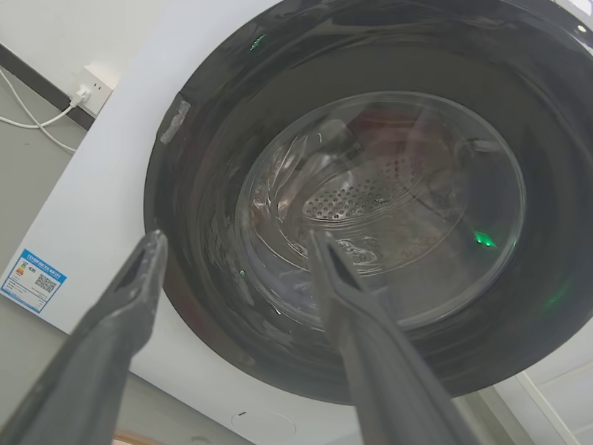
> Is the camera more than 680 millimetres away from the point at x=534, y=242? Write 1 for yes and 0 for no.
0
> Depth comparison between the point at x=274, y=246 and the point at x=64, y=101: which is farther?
The point at x=64, y=101
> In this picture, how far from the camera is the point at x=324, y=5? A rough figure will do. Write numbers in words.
Two hundred ninety-four millimetres
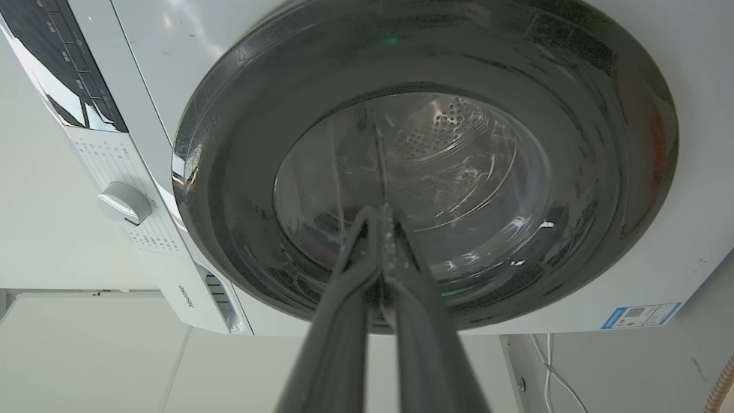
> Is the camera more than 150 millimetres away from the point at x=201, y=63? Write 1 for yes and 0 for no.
1
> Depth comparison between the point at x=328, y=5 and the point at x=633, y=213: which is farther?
The point at x=633, y=213
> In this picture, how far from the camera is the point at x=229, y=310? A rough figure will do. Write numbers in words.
Five hundred sixty-two millimetres
